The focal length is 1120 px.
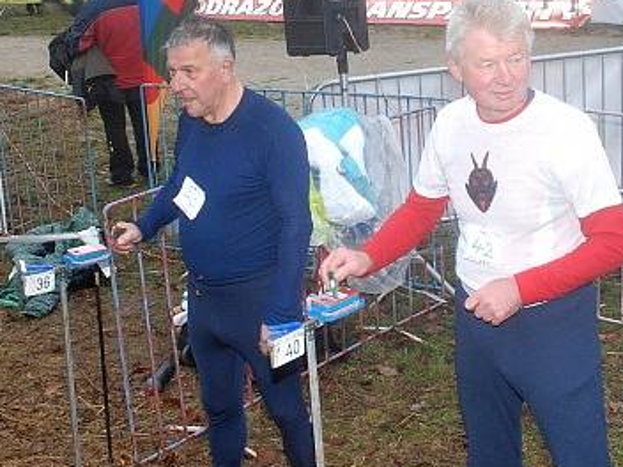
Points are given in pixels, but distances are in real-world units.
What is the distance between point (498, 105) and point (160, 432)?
8.34 feet

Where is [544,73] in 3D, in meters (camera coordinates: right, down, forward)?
(1.55, -1.07, 7.40)

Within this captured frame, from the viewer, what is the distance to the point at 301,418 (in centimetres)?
389

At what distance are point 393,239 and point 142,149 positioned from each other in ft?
20.7

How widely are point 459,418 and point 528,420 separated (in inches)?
12.3

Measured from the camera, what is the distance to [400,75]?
23.5 ft

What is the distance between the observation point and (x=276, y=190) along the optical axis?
11.9ft

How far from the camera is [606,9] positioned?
53.6 ft

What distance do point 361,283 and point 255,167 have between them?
238 cm

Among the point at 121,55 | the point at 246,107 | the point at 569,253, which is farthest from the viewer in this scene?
the point at 121,55

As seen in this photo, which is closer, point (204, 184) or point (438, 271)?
point (204, 184)

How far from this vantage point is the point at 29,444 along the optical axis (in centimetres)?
510

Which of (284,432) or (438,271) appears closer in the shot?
(284,432)

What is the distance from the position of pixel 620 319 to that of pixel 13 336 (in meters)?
3.45

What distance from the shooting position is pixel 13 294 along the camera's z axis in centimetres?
694

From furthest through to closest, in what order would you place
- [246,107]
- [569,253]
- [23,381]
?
[23,381], [246,107], [569,253]

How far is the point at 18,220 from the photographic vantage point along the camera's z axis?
28.5 feet

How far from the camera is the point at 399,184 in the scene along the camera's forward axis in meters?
5.98

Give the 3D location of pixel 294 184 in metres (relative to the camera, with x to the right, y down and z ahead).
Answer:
(-0.05, -0.16, 3.62)

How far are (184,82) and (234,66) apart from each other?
21 centimetres

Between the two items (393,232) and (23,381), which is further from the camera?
(23,381)

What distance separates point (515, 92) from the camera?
297 centimetres

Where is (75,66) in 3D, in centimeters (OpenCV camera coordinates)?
(-198, -140, 932)
